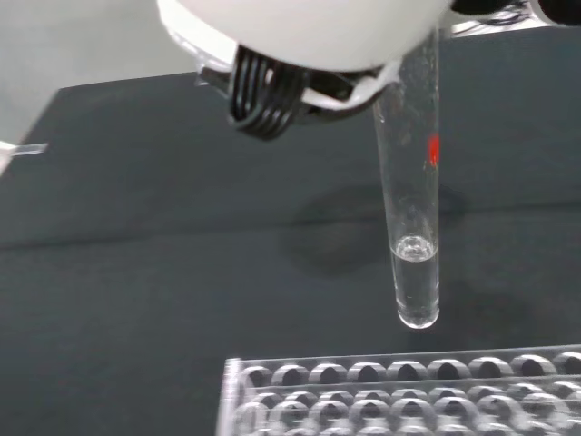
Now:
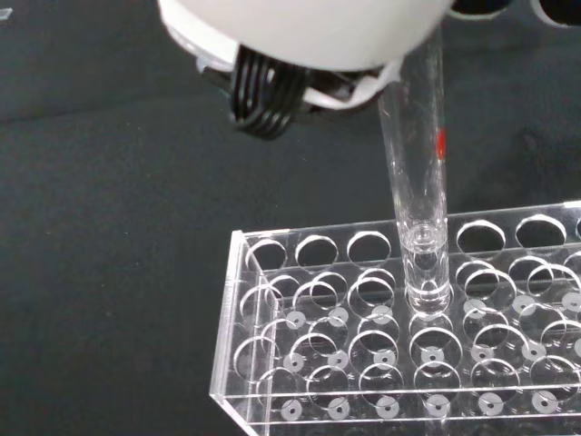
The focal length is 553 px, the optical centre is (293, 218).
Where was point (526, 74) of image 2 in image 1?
[462, 233]
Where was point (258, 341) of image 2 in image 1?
out of view
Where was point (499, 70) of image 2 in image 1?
[442, 229]
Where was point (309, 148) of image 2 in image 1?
[293, 283]
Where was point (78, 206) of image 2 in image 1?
[105, 323]
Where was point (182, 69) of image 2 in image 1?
[194, 209]
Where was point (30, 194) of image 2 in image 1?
[64, 311]
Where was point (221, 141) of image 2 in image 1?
[224, 272]
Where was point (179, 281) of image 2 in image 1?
[185, 391]
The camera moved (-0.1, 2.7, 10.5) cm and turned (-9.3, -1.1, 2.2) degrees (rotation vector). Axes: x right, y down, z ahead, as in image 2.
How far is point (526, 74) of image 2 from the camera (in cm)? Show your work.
Same point in image 1: (462, 233)
Lens distortion: small
Without the rotation = (462, 233) rotated by (9.3, 1.1, -2.2) degrees = (474, 136)
Disparity in y = 136 - 74 = 62 px
Pixels from centre = 136 - 218 = -82 px
Depth = (focal length * move down - pixels from centre * move ahead) / disparity = (553 * 2.7 - (-82) * 10.5) / 62 = (1493.1 - (-861)) / 62 = 2354.1 / 62 = 38.0 cm
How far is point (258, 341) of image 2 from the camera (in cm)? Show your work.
Same point in image 1: out of view, so can't triangulate
Depth ~ 26.2 cm
